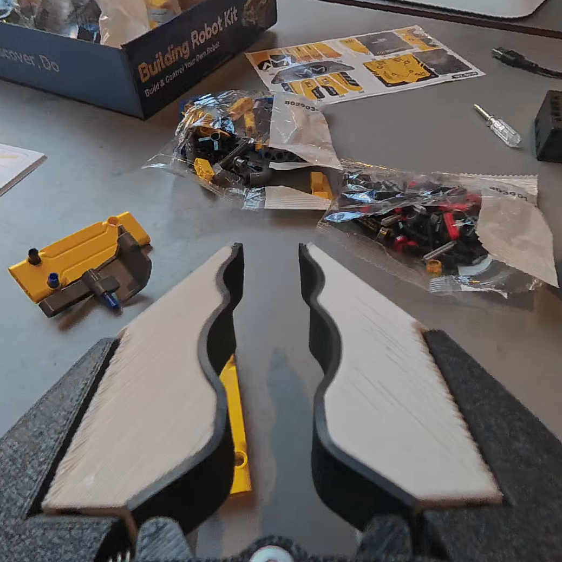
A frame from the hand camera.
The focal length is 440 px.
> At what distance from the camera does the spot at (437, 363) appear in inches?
about 3.5 in
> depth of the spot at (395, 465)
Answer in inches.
about 2.7 in
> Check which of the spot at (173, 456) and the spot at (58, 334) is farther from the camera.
the spot at (58, 334)
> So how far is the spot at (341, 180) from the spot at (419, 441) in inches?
about 9.4 in
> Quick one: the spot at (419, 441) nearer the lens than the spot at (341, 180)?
yes
